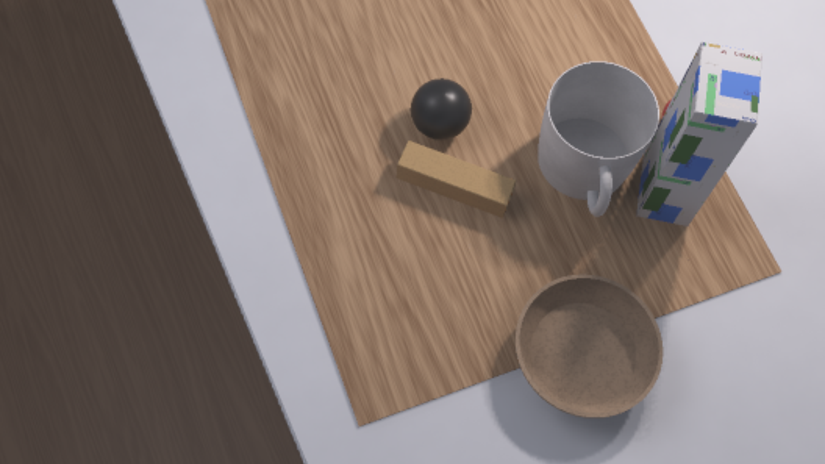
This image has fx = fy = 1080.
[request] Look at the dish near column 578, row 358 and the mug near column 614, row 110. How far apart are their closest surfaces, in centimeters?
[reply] about 5.3 centimetres
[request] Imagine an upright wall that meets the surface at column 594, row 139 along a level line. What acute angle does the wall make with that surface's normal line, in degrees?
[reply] about 0°
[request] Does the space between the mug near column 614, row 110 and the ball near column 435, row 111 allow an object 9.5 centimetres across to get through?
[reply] no
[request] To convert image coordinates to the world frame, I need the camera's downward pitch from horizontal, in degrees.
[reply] about 67°
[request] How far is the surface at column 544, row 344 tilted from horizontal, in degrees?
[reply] about 0°
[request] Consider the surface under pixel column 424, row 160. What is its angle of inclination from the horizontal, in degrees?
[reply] about 0°
